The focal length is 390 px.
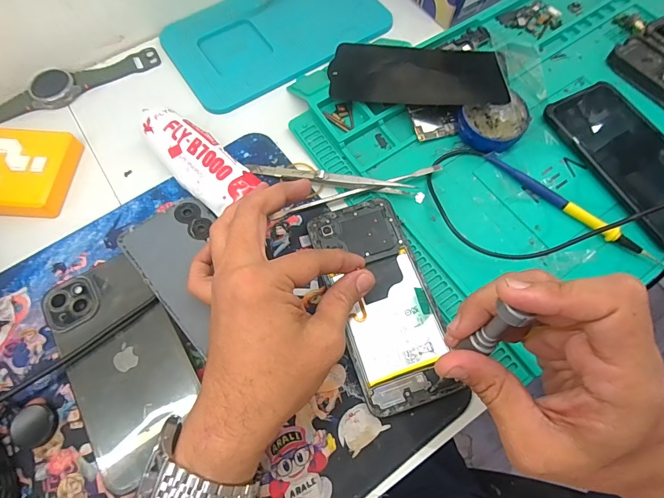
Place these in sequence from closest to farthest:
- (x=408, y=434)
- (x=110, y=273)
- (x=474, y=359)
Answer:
(x=474, y=359), (x=408, y=434), (x=110, y=273)

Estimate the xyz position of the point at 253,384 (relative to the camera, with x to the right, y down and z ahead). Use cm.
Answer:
(-4.2, 7.2, 20.6)

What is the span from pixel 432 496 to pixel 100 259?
0.39m

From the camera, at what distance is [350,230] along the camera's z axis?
0.32 metres

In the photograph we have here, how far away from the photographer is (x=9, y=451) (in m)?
0.26

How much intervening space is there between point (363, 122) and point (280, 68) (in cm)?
11.4

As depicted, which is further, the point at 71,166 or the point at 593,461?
the point at 71,166

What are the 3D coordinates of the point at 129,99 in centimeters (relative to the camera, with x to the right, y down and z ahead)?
(-21.0, -15.5, 40.1)

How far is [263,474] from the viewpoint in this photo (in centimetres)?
26.0

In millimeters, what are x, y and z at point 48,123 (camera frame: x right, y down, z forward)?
(-277, -123, 379)

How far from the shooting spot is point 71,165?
14.03 inches

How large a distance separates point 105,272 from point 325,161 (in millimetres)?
205

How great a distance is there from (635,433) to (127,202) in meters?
0.38

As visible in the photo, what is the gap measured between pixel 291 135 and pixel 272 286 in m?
0.20

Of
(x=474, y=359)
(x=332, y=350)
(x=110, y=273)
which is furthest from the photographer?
(x=110, y=273)

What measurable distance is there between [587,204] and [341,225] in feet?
0.71

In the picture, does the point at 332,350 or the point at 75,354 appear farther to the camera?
the point at 75,354

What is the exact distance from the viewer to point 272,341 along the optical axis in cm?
21.0

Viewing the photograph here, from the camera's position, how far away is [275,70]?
0.40 metres

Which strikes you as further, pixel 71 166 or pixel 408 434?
pixel 71 166

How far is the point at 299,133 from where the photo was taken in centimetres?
36.3

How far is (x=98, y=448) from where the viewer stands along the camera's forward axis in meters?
0.26

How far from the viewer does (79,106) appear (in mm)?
394
